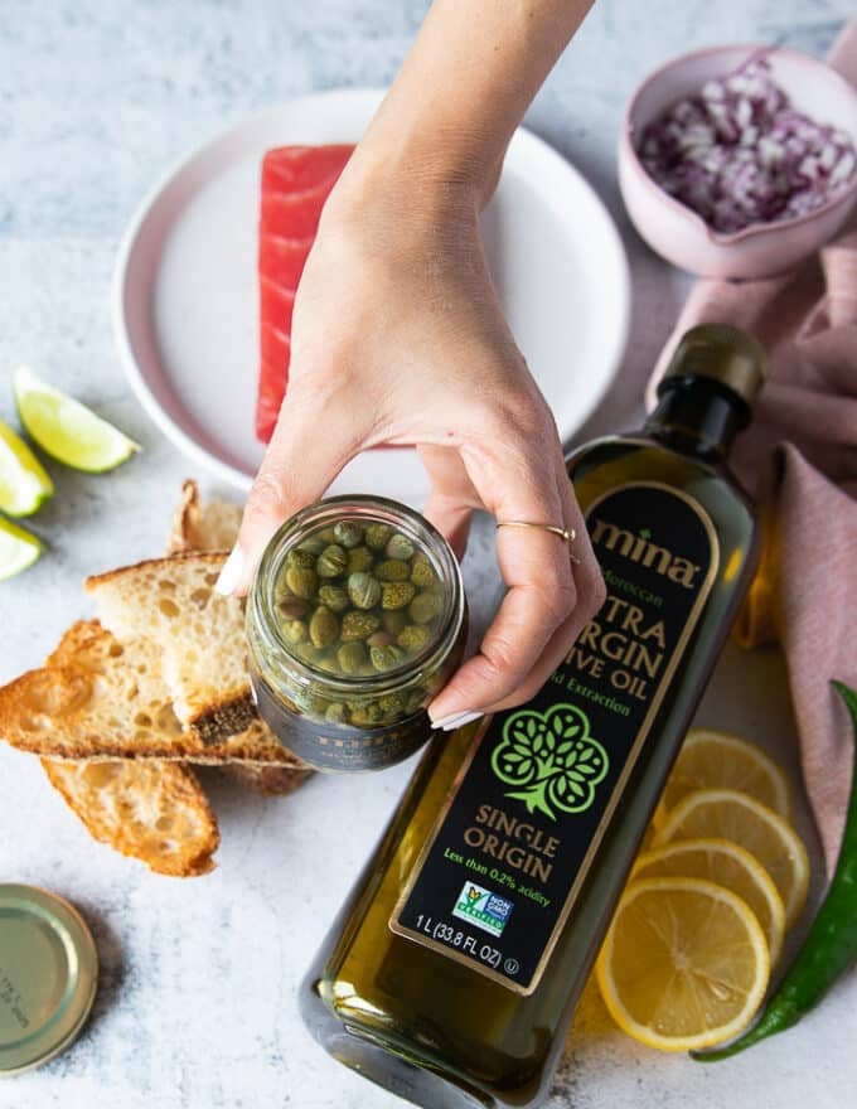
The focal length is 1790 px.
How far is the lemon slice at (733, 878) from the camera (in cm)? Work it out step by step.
Endpoints: (637, 858), (784, 939)
Actual size ≈ 6.3 cm
Size in the image = √((784 - 637)² + (939 - 858)²) = 168 px
Depth = focal length × actual size / size in the image = 1790 × 6.3 / 168 = 67.1 cm
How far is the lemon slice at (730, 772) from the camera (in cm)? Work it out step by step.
Endpoints: (656, 807), (791, 806)
Actual size ≈ 5.2 cm
Size in the image = √((791 - 656)² + (807 - 806)²) = 135 px
Depth = focal length × actual size / size in the image = 1790 × 5.2 / 135 = 68.9 cm
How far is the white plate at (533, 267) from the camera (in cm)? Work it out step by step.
Endpoints: (115, 299), (631, 299)
Actual size ≈ 21.8 cm
Size in the image = 631 - 115 = 516 px
Depth = focal length × actual size / size in the image = 1790 × 21.8 / 516 = 75.6 cm
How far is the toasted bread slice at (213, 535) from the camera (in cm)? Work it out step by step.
Endpoints: (189, 478), (271, 796)
Actual size ≈ 12.8 cm
Size in the image = √((271 - 189)² + (796 - 478)²) = 328 px
Depth = focal length × actual size / size in the image = 1790 × 12.8 / 328 = 69.9 cm
